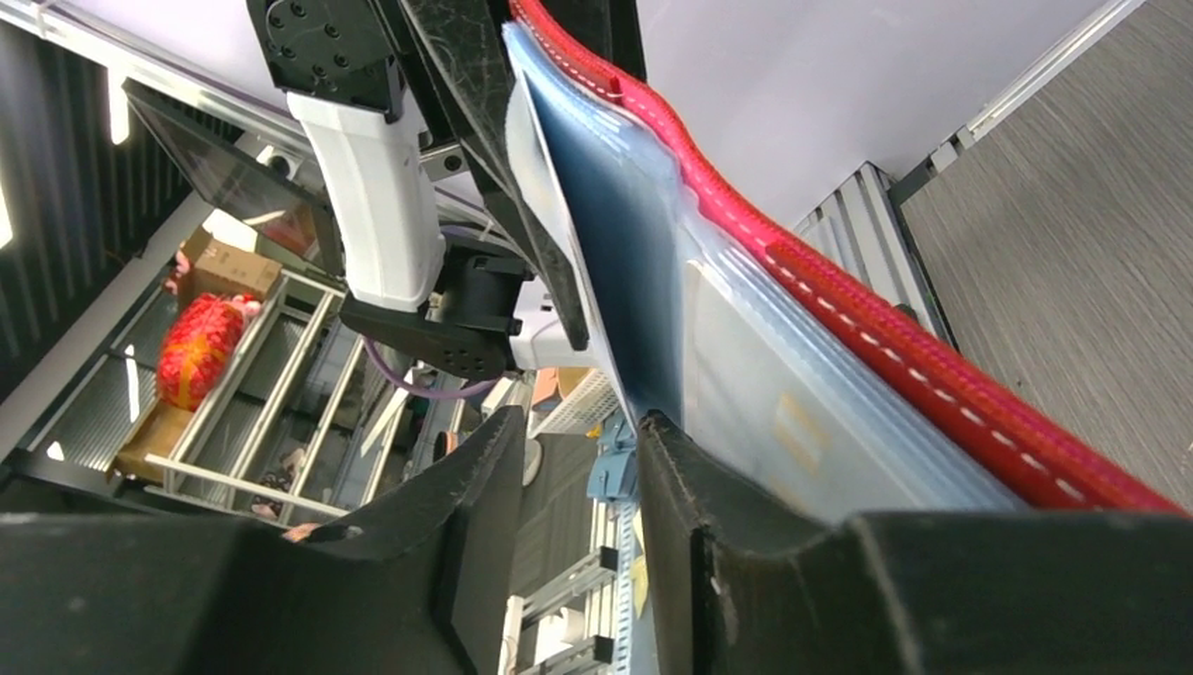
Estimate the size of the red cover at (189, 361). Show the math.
Physical size ≈ 65.8 cm
Edges: (169, 401), (223, 299)
Size in pixels = sqrt((223 - 169)^2 + (401 - 299)^2) = 115 px
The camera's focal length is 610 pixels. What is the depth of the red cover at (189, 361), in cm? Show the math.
Distance = focal length * physical size / size in pixels = 610 * 65.8 / 115 = 349.0 cm
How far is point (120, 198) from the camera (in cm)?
354.6
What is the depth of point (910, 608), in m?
0.031
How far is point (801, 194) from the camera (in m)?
0.717
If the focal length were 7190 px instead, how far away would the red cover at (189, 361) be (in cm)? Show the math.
Distance = focal length * physical size / size in pixels = 7190 * 65.8 / 115 = 4113.9 cm
